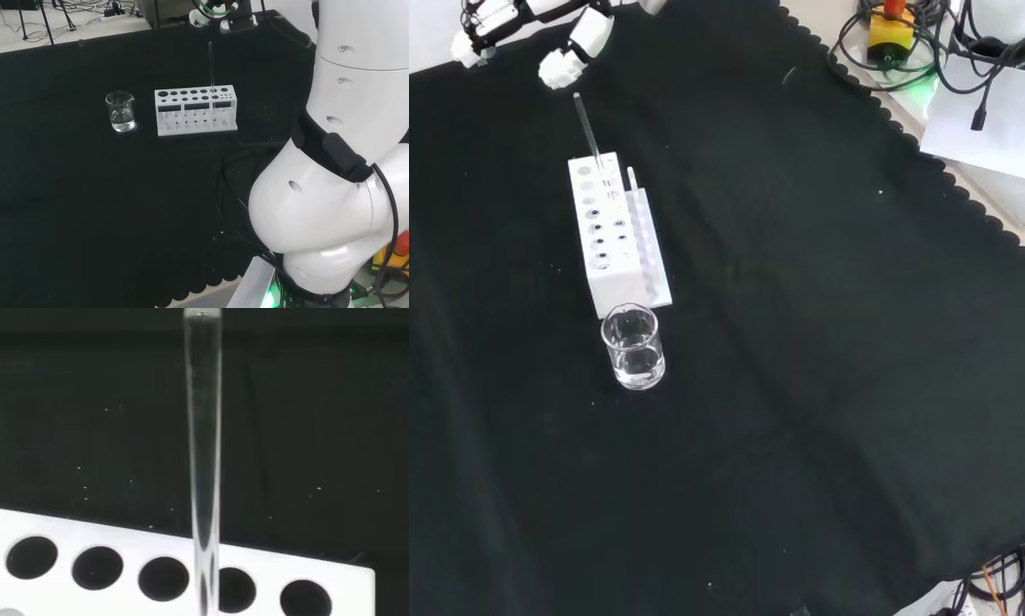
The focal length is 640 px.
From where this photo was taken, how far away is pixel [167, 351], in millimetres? 478 millimeters.
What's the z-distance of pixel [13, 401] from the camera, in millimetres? 443 millimeters.
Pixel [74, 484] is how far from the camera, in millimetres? 404 millimeters.
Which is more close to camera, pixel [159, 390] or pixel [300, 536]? Pixel [300, 536].
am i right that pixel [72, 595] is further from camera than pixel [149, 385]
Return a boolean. False
